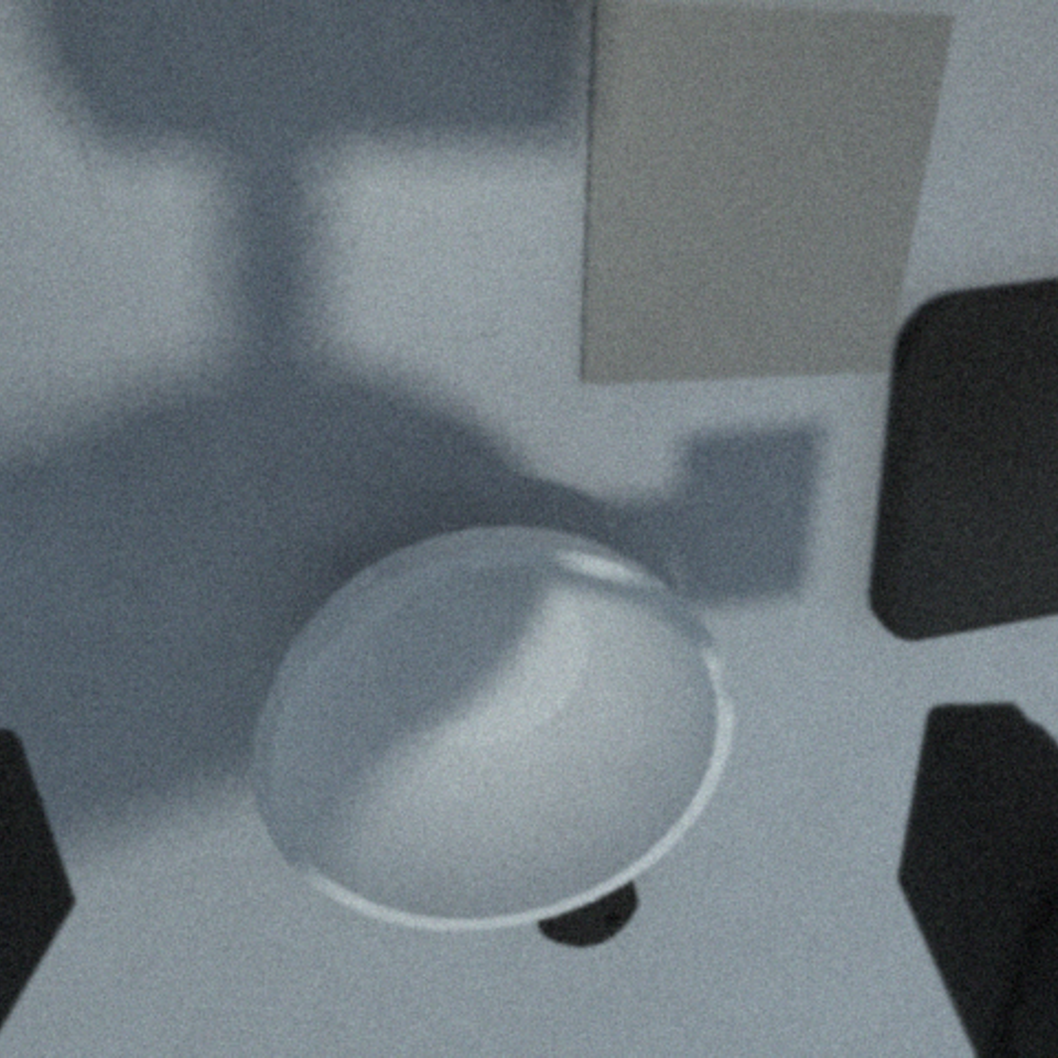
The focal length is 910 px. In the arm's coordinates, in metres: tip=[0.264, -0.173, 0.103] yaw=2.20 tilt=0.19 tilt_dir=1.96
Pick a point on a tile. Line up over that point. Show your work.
Tile: pixel (752, 188)
Where the gripper would land: (437, 554)
Gap right in the image ~ 0.057 m
Gap up in the image ~ 0.055 m
Image right, in the arm's axes = (cos(yaw), sin(yaw)) = (cos(2.20), sin(2.20)) = (-0.589, 0.808)
Image up, in the arm's axes = (-sin(yaw), cos(yaw)) = (-0.808, -0.589)
Move = gap right * image right + gap up * image up = 0.057 * (-0.589, 0.808) + 0.055 * (-0.808, -0.589) = (-0.078, 0.014) m
Goal = tip + move = (0.264, -0.173) + (-0.078, 0.014) = (0.186, -0.159) m
Distance to move = sqrt((-0.078)**2 + 0.014**2) = 0.079 m
Lined up to begin with (within 0.02 m)? 0.079 >= 0.02, so no
